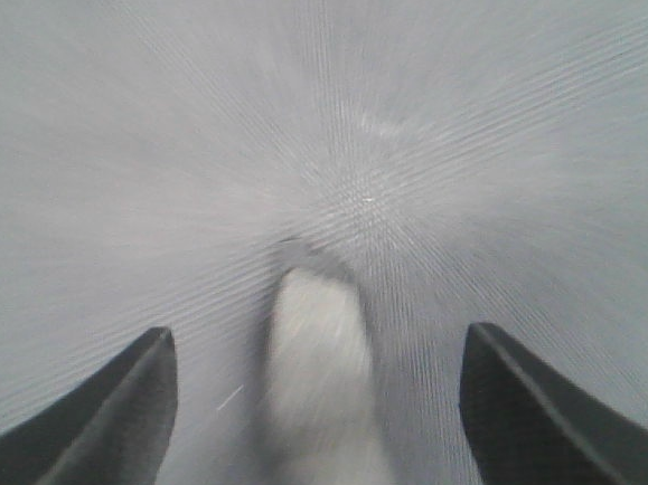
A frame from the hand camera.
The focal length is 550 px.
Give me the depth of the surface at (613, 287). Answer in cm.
Depth: 20.9cm.
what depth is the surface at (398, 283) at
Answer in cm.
20.1cm.
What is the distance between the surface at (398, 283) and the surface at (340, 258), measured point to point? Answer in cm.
Around 2.3cm, point to point.
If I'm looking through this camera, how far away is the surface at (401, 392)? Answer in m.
Its depth is about 0.203m.
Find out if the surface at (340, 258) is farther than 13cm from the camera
yes
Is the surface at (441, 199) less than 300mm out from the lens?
yes
